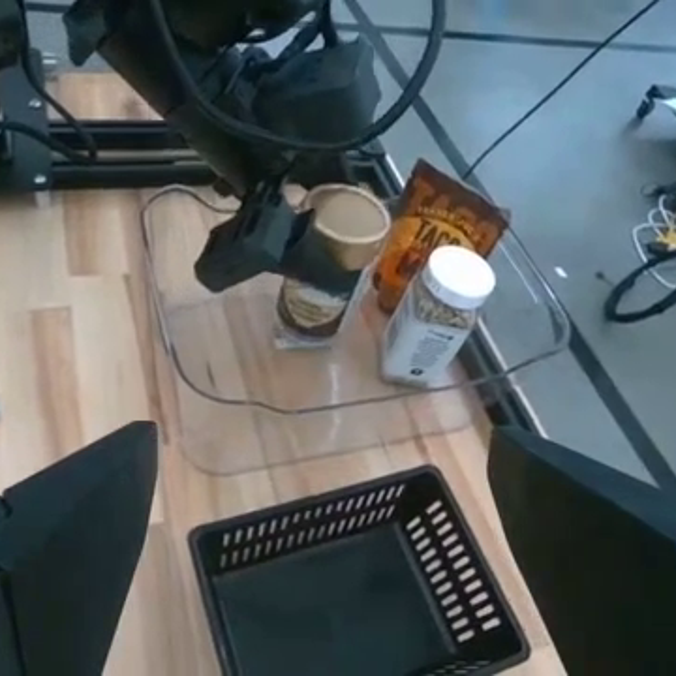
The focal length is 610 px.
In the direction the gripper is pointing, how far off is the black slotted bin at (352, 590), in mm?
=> 194 mm from the fingertips.
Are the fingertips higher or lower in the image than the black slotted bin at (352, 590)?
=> In the image, the fingertips appear higher than the black slotted bin at (352, 590).
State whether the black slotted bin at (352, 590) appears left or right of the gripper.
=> Right, as far as I can tell.
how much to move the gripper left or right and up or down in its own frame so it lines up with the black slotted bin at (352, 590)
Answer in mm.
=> Move 33 mm right and 213 mm down.
